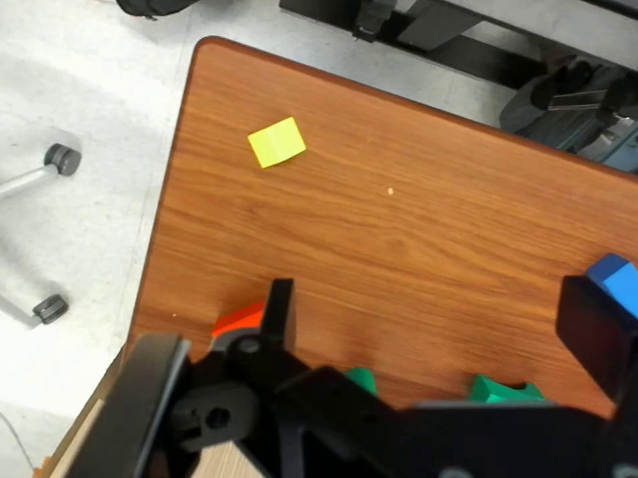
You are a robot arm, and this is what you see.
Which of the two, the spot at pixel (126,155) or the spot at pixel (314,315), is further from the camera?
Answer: The spot at pixel (126,155)
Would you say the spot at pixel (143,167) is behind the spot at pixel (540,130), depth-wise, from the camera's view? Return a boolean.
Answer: True
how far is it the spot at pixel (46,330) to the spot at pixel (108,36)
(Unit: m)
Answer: Roughly 0.739 m
